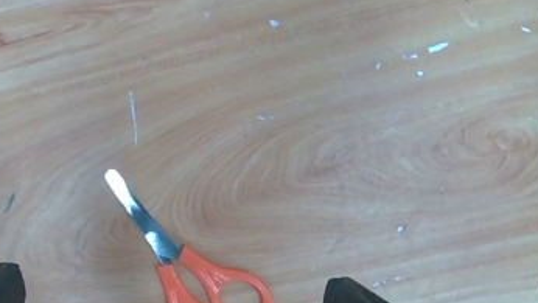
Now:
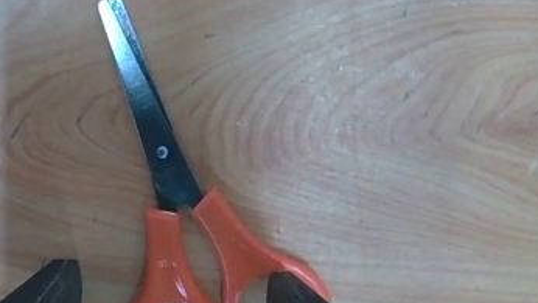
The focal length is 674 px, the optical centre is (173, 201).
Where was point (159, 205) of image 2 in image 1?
[162, 262]
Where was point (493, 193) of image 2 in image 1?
[329, 204]
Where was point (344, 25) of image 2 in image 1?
[219, 150]
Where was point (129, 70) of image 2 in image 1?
[127, 201]
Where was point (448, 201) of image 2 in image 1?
[307, 216]
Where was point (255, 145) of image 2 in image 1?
[198, 218]
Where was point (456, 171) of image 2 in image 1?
[304, 200]
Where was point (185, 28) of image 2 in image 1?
[147, 174]
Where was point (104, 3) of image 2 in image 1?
[107, 174]
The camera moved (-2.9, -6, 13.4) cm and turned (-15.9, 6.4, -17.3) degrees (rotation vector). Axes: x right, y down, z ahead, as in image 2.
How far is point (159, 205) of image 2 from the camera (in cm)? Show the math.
In image 1: (162, 262)
Lens distortion: small
With the camera's turn undone = (162, 262) rotated by (15.9, -6.4, 17.3) degrees = (97, 58)
Disparity in y = 58 - 205 = -147 px
Pixels from centre = 58 - 201 = -143 px
Depth = (focal length · move down - pixels from centre · move ahead) / disparity = (674 · (-6) - (-143) · 13.4) / (-147) = (-4044 - (-1916.2)) / (-147) = -2127.8 / (-147) = 14.5 cm
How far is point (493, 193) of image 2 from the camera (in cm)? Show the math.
In image 1: (329, 204)
Lens distortion: small
With the camera's turn undone = (329, 204) rotated by (15.9, -6.4, 17.3) degrees = (276, 53)
Disparity in x = 276 - 493 = -217 px
Pixels from centre = 276 - 173 = 103 px
Depth = (focal length · move right - pixels from centre · move ahead) / disparity = (674 · (-2.9) - 103 · 13.4) / (-217) = (-1954.6 - 1380.2) / (-217) = -3334.8 / (-217) = 15.4 cm
